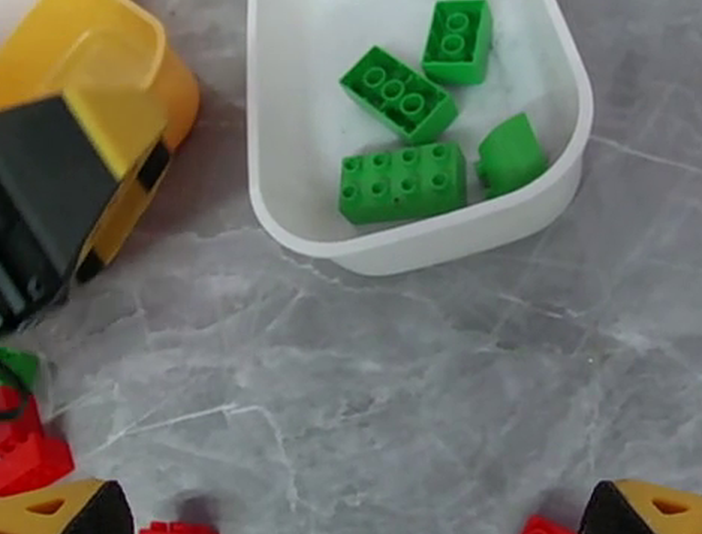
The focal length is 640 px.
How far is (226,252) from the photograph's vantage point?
373 mm

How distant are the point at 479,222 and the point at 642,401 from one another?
110 mm

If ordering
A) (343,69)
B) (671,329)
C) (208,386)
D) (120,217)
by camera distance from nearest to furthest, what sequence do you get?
(671,329) → (120,217) → (208,386) → (343,69)

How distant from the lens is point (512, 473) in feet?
0.872

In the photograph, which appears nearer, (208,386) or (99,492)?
(99,492)

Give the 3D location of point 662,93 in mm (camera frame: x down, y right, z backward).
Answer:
(-88, 165, -294)

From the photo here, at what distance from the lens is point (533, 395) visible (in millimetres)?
275

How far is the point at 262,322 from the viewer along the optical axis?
34.6cm

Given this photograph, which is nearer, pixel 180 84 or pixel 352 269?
pixel 352 269

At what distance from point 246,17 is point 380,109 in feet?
0.581

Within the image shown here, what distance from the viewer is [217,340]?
0.354 meters

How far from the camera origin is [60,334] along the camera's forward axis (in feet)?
1.348

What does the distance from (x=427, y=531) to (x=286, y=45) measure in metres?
0.283

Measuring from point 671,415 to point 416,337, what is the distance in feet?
0.423

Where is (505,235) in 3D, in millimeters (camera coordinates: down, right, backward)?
(-14, 70, -280)

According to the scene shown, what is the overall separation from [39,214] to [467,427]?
203 mm

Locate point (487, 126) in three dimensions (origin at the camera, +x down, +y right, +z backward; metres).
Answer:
(-0.075, 0.073, -0.329)

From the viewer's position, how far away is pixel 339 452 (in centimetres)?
30.3

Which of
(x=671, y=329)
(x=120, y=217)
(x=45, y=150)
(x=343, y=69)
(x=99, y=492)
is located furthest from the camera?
(x=343, y=69)

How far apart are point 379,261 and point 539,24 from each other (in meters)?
0.150

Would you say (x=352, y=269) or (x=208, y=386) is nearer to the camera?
(x=352, y=269)

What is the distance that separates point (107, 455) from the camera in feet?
1.177

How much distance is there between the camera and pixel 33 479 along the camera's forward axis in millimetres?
349
